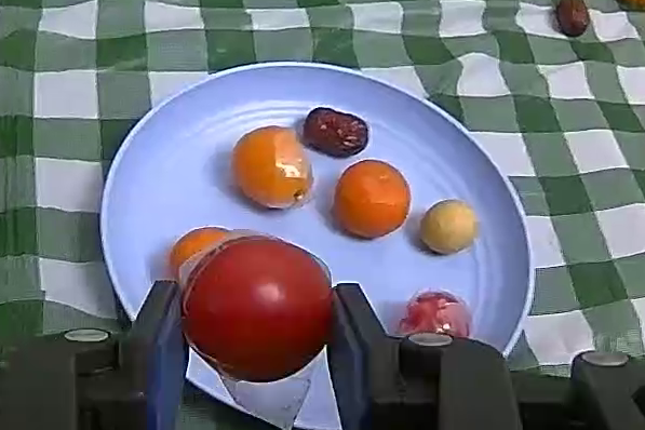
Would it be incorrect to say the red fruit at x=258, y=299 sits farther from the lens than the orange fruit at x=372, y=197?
yes
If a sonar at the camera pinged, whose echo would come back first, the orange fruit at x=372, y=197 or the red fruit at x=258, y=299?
the red fruit
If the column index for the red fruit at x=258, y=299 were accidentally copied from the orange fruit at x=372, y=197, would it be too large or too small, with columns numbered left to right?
too large
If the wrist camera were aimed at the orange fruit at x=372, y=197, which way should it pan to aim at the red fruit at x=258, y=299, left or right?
left
